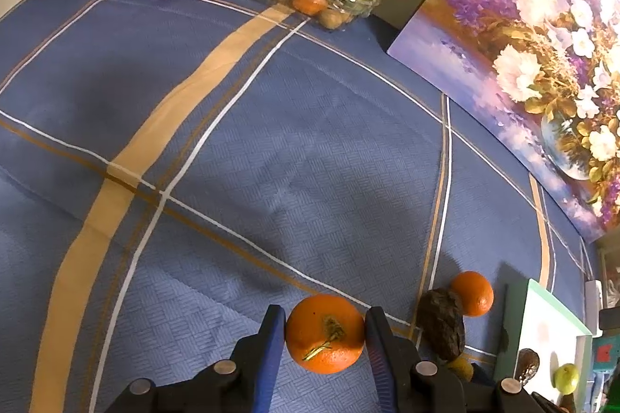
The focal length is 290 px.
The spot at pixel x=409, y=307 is 0.000 metres above the table.
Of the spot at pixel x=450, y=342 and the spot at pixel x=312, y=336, the spot at pixel x=450, y=342 is lower.
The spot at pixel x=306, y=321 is 0.059 metres above the table.
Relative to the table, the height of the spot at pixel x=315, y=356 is 0.060 metres.
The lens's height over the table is 0.166 metres.
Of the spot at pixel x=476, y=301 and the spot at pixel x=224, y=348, the spot at pixel x=224, y=348 is lower.
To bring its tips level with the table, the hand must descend 0.041 metres.
